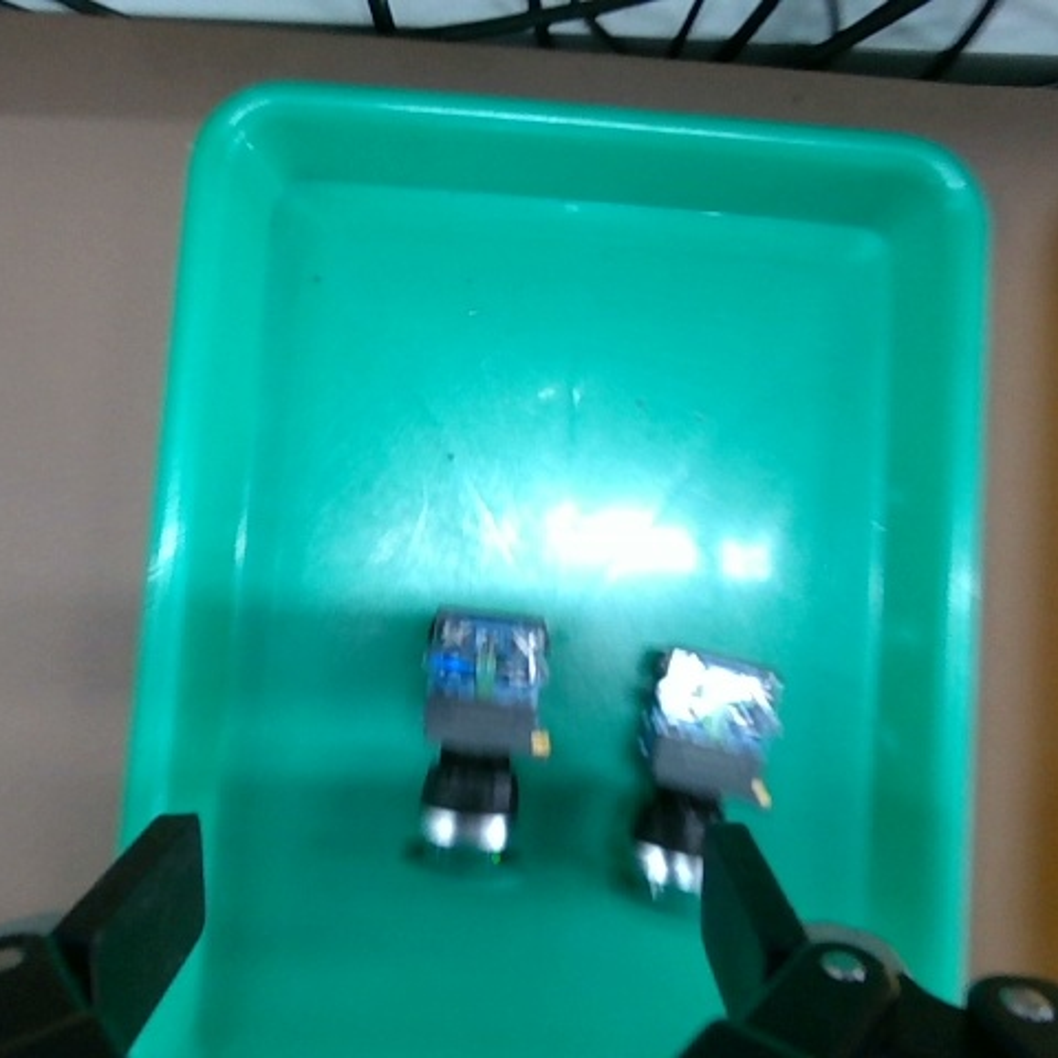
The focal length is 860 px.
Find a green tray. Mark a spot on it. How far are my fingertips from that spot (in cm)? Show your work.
Where the fingertips would meet: at (460, 842), depth ≈ 16.4 cm
Green tray: at (627, 375), depth ≈ 28.6 cm
Ahead = object depth − fingertip depth = 28.6 − 16.4 = 12.2 cm
Right of the fingertips ≈ 4.8 cm
Down from the fingertips ≈ -11.2 cm
Total distance = √(ahead² + right² + down²) = √(12.2² + 4.8² + (-11.2)²) = 17.2 cm
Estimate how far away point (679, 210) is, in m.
0.291
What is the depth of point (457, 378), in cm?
28.4
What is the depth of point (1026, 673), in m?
0.280
